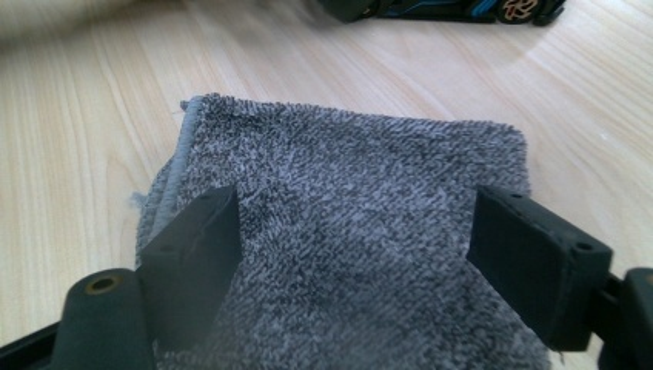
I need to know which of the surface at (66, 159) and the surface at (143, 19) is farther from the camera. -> the surface at (143, 19)
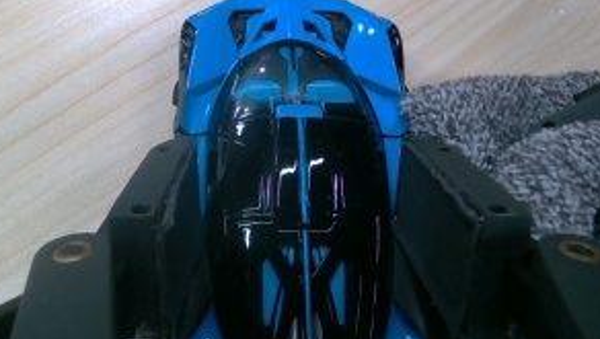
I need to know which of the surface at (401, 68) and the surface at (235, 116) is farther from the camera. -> the surface at (401, 68)
